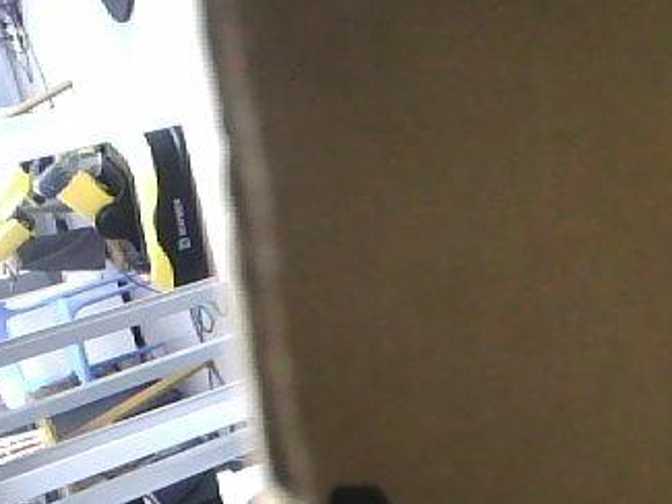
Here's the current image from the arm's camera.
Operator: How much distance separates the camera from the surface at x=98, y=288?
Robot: Approximately 3.56 m
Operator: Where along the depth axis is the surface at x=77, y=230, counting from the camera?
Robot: Approximately 3.51 m
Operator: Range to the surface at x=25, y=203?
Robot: Approximately 3.25 m
